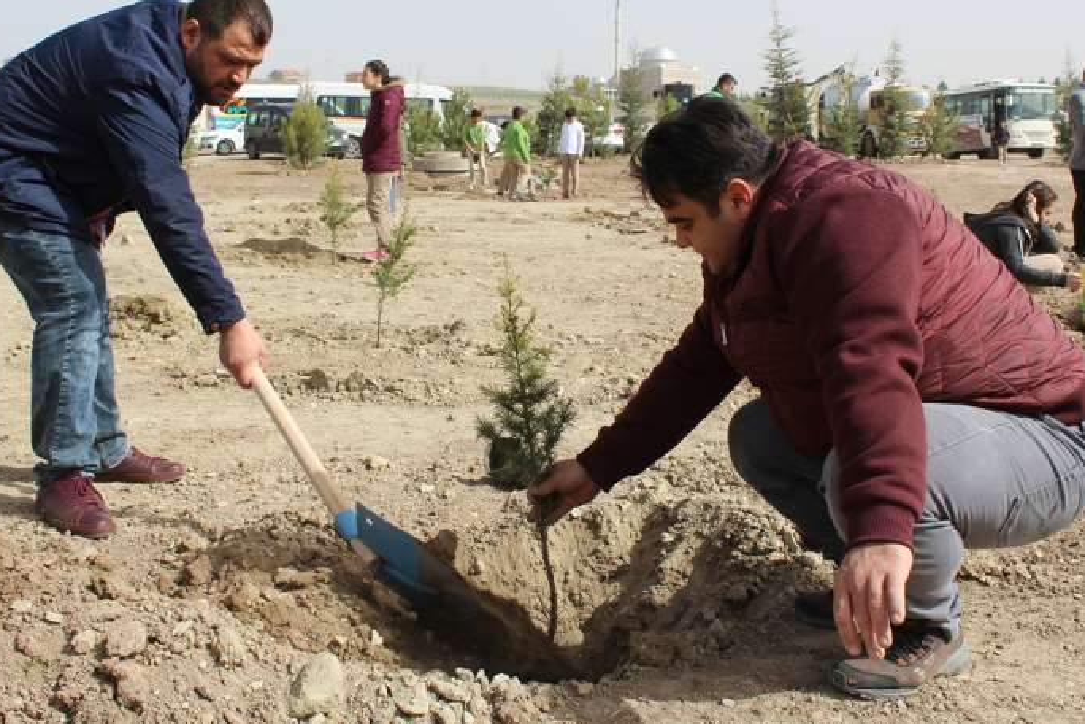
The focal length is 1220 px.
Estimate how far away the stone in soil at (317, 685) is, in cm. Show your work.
Edges: (319, 653), (318, 715)
True size ≈ 14.0 cm
Apparent size = sqrt((319 - 318)^2 + (715 - 653)^2) = 62 px
Distance = focal length * true size / apparent size = 1220 * 14.0 / 62 = 275.5 cm
